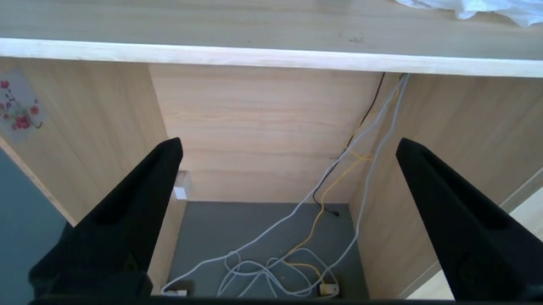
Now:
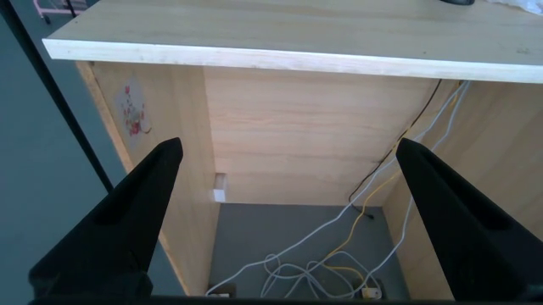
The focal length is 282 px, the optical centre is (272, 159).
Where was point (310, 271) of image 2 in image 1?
[269, 268]
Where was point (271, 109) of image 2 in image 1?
[221, 106]
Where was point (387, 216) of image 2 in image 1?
[351, 213]
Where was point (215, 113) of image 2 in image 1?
[166, 111]
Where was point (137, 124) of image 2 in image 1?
[23, 118]
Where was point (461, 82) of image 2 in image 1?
[401, 76]
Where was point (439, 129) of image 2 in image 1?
[387, 124]
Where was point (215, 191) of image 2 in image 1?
[175, 189]
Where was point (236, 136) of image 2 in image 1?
[191, 134]
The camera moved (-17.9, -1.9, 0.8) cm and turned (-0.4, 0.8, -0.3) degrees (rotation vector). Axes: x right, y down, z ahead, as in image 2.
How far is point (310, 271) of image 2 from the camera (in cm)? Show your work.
Same point in image 1: (269, 268)
Lens distortion: small
With the camera's turn undone = (269, 268) rotated by (0.4, -0.8, 0.3) degrees = (265, 266)
Parallax in x = 265 - 310 = -45 px
Pixels from centre = 265 - 272 = -7 px
Depth = (focal length * move right - pixels from centre * move ahead) / parallax = (282 * (-17.9) - (-7) * 0.8) / (-45) = (-5047.8 - (-5.6)) / (-45) = -5042.2 / (-45) = 112.0 cm
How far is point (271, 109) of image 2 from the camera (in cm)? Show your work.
Same point in image 1: (221, 106)
Lens distortion: small
With the camera's turn undone = (221, 106) rotated by (0.4, -0.8, 0.3) degrees = (217, 104)
Parallax in x = 217 - 271 = -54 px
Pixels from centre = 217 - 272 = -55 px
Depth = (focal length * move right - pixels from centre * move ahead) / parallax = (282 * (-17.9) - (-55) * 0.8) / (-54) = (-5047.8 - (-44)) / (-54) = -5003.8 / (-54) = 92.7 cm
